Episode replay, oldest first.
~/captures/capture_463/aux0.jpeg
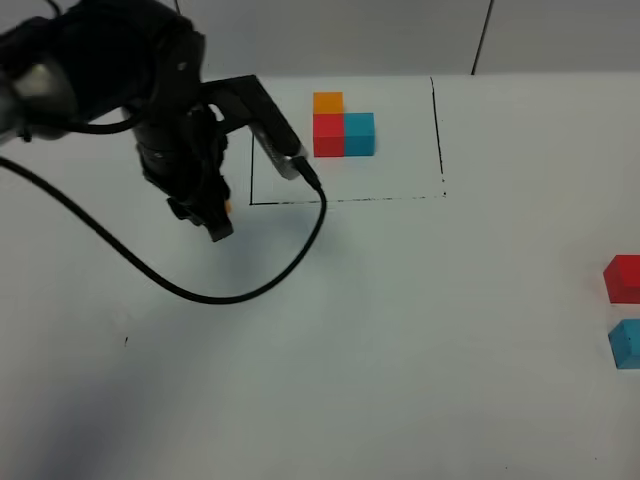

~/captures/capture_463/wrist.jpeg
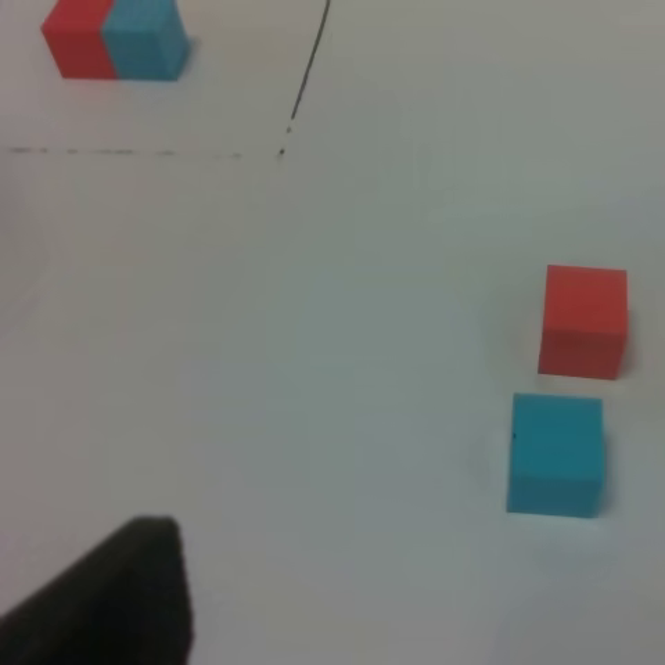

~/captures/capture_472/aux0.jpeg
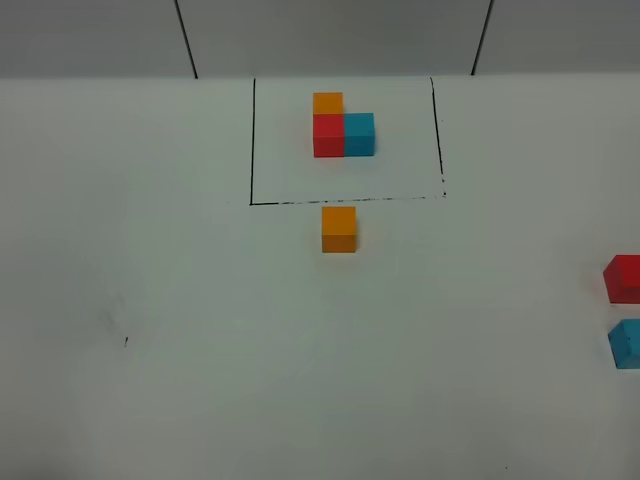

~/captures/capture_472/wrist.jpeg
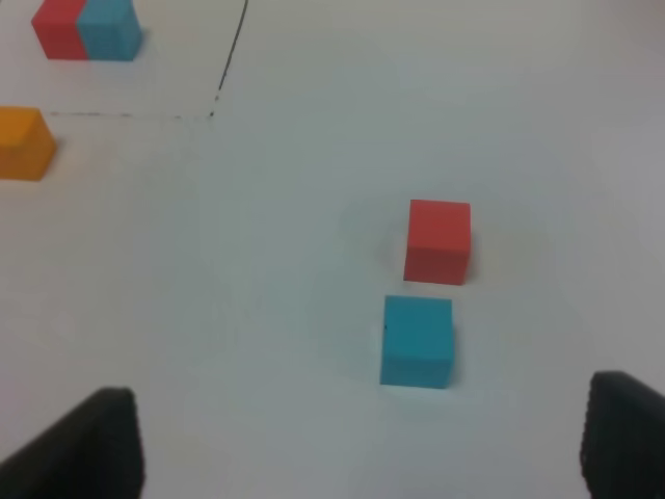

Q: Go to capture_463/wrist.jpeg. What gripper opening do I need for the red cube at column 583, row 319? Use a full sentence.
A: Measured across, the red cube at column 583, row 319 comes to 3.8 cm.
